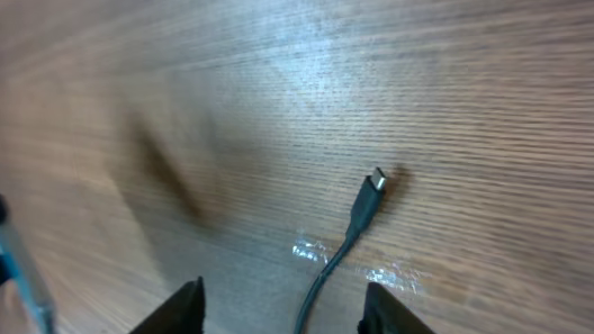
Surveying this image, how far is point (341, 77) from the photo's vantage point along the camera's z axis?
0.174 metres

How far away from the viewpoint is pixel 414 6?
150 millimetres

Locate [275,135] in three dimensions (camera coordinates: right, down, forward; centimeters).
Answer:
(-1.2, -1.7, 20.2)

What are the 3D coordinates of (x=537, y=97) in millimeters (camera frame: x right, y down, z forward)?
(86, -25, 133)

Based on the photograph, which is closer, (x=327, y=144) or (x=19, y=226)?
(x=327, y=144)

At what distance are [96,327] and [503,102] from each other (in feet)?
1.445

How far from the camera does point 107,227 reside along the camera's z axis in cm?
33.3

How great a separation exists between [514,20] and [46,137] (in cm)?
41.8

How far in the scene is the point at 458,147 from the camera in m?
0.151

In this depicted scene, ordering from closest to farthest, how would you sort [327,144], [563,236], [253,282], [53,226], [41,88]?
[563,236]
[327,144]
[253,282]
[41,88]
[53,226]

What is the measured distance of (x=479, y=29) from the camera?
0.139 metres

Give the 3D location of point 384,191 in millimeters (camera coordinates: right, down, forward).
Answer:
(40, 11, 171)

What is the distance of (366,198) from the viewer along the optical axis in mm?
172

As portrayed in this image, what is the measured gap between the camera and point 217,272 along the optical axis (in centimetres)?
25.3

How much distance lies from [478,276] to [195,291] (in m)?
0.124

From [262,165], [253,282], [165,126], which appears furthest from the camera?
[165,126]

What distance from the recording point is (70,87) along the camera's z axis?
324mm

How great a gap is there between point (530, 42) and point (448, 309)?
4.52 inches

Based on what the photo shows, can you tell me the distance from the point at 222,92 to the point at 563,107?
16.6 cm

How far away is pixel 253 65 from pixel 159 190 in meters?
0.132

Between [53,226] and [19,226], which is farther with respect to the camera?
[19,226]

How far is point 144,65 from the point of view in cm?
25.6

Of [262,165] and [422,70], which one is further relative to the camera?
[262,165]
